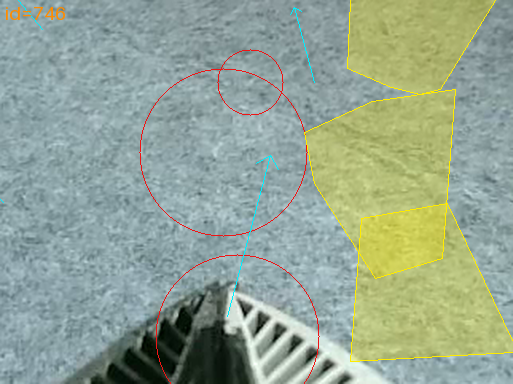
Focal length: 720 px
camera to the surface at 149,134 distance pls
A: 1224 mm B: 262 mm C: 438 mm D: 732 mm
B
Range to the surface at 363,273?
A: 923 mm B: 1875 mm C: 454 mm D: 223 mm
D
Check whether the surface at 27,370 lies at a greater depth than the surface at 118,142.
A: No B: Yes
A
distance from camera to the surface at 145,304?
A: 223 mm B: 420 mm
A
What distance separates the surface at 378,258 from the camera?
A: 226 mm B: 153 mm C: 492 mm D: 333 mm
A
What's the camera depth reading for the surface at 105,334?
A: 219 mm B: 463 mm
A
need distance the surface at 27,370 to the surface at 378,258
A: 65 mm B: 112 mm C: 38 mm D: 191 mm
B
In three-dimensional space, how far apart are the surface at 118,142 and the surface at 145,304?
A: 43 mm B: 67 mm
B
